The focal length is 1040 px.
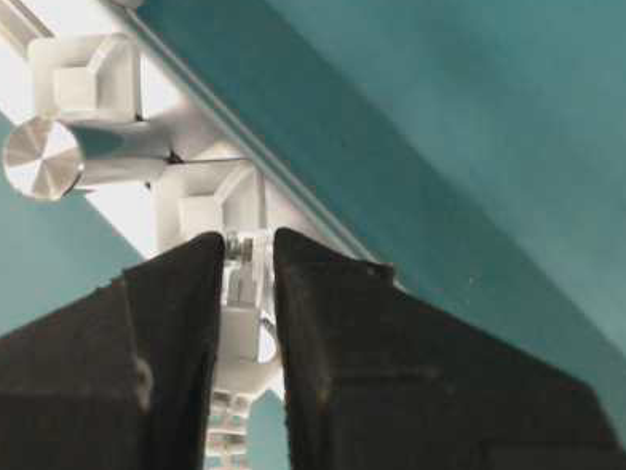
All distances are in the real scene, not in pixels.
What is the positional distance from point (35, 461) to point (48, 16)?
0.444ft

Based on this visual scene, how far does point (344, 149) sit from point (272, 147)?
0.015m

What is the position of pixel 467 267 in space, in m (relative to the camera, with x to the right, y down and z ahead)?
(0.032, 0.007, 0.217)

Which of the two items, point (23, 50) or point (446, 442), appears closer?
point (446, 442)

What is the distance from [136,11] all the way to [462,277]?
0.089 metres

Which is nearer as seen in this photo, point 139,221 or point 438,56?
point 139,221

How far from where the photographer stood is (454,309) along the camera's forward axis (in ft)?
0.715

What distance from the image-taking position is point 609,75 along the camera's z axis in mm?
211

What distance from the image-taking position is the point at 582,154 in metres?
0.213

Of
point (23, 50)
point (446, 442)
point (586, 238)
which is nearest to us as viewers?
point (446, 442)

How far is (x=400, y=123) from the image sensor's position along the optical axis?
0.711 feet

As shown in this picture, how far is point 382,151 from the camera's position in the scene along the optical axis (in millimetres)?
217

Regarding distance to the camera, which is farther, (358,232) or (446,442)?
(358,232)

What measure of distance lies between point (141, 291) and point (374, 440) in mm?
42

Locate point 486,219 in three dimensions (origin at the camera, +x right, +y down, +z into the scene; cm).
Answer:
(3.6, -0.3, 21.6)

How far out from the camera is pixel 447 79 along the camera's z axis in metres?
0.215

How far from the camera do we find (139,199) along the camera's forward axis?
192 millimetres

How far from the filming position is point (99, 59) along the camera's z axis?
7.32 inches

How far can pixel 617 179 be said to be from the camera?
21.3 cm

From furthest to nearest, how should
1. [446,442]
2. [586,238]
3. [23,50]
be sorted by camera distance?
[586,238]
[23,50]
[446,442]

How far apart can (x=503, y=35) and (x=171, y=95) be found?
2.78 inches

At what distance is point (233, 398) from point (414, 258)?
65 millimetres

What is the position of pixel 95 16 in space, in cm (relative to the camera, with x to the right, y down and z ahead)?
(-4.0, -4.1, 19.1)
